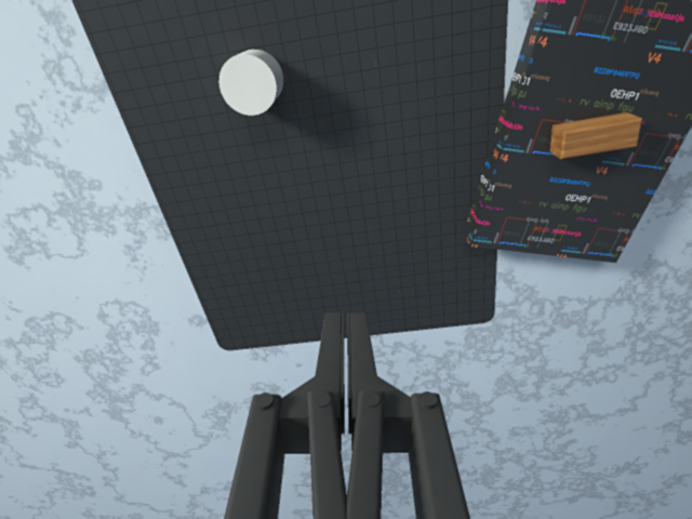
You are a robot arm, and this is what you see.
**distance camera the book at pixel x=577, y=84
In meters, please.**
0.261 meters

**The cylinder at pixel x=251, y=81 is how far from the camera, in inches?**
10.0 inches

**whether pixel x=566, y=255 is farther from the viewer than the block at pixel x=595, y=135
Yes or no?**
yes

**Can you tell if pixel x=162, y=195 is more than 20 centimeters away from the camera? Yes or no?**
yes

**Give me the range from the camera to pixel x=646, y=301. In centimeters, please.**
37.7 centimeters

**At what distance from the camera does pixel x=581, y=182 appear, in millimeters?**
295 millimeters

